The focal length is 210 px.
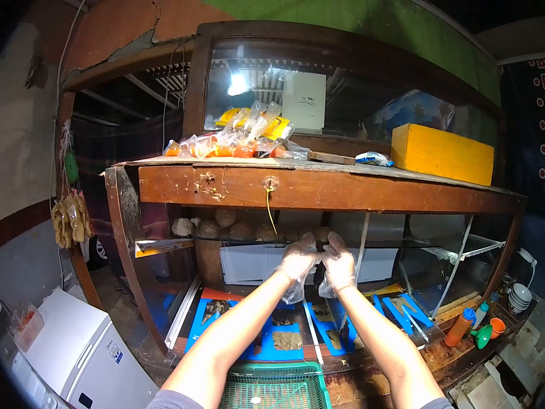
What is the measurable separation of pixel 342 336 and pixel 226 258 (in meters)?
0.502

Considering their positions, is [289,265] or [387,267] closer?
[289,265]

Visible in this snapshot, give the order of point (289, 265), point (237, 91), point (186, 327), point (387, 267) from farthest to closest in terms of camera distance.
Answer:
point (237, 91) > point (387, 267) > point (186, 327) > point (289, 265)

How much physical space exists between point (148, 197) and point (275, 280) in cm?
29.7

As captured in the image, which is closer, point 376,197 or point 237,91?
point 376,197

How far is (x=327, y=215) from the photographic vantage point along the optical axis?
73.5 cm

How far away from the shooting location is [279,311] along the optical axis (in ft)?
2.170

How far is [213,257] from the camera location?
770 mm

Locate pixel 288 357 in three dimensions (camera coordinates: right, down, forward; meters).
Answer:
(0.035, 0.418, 0.465)

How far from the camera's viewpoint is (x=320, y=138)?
0.690 metres

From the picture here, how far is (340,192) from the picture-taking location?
0.348 metres

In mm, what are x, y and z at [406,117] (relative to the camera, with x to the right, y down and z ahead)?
(1628, -1073, 2035)

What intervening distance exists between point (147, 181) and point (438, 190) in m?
0.587

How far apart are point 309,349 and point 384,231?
0.552 metres

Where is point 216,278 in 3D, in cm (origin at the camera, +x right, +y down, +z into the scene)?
(-23.0, 29.6, 79.2)

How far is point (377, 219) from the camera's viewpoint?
2.573 feet

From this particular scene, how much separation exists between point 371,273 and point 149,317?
0.844m

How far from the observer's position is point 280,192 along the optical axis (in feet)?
1.137

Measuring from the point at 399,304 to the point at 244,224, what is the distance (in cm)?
66.2

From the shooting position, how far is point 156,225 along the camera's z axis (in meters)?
0.791

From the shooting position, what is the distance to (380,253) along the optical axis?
0.796 meters

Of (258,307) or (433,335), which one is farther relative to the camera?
(433,335)

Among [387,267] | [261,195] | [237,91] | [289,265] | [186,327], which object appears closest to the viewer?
[261,195]
